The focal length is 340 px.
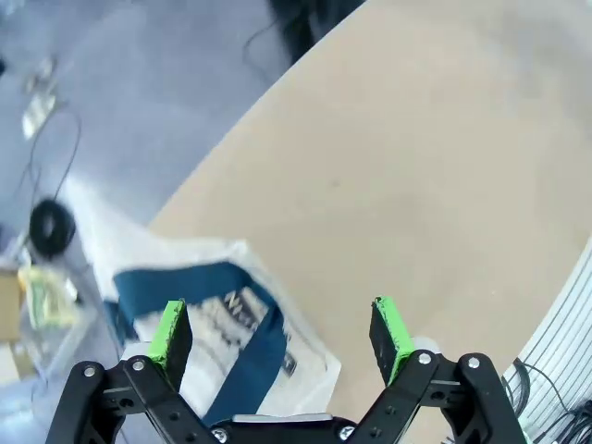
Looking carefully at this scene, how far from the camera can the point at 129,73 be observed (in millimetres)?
1637

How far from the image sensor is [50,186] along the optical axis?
63.81 inches

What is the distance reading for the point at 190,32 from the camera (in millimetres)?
1619

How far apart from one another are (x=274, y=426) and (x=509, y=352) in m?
0.514

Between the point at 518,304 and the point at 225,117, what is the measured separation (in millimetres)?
1431

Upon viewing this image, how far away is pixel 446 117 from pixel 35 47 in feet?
9.936

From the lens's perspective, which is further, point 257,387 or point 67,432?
point 257,387

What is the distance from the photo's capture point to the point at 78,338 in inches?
57.23

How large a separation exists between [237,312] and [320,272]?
0.183 meters

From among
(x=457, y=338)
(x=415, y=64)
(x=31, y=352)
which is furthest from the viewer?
(x=31, y=352)

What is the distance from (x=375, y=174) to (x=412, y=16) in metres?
0.326

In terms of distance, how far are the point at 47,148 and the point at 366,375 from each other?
7.143 feet

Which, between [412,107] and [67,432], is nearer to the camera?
[67,432]

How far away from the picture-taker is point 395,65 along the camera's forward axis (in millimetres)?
503

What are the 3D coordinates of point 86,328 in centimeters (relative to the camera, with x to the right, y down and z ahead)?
(-110.5, 53.9, 147.3)

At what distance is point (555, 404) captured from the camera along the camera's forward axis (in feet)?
1.642

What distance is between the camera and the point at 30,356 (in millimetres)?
1364

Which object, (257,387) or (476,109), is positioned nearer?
(257,387)

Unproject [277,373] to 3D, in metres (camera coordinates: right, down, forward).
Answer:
(-0.018, 0.152, 0.326)

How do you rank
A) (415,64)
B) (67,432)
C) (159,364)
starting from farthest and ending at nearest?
(415,64), (159,364), (67,432)

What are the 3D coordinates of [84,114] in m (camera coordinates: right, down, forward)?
(-1.260, -0.671, 1.645)

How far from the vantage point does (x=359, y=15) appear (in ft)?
1.717

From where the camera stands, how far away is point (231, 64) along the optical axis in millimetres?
1552
